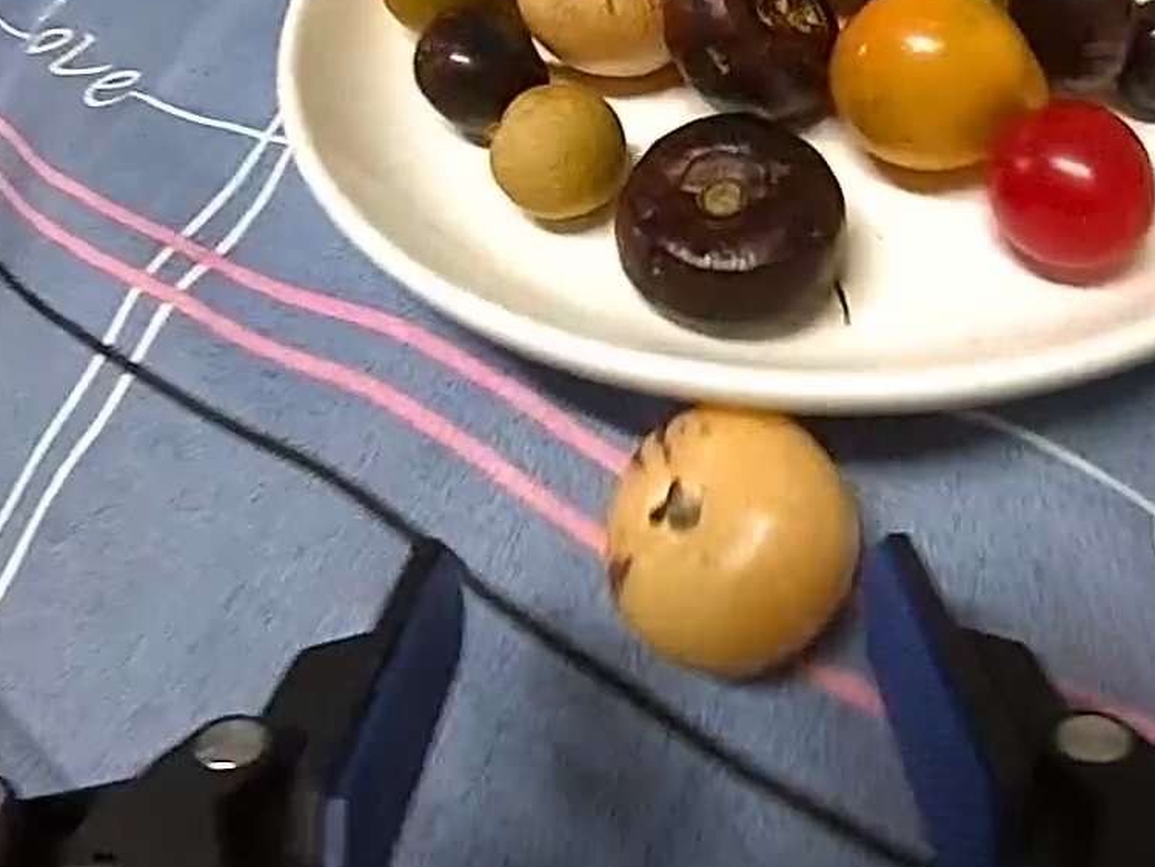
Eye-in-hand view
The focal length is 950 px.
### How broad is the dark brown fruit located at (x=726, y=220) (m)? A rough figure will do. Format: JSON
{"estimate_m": 0.04}

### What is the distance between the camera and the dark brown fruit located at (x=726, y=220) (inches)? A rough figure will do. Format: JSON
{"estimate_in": 6}

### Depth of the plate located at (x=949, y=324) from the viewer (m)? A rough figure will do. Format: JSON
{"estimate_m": 0.16}

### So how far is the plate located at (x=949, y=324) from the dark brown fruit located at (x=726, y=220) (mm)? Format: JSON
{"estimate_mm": 44}

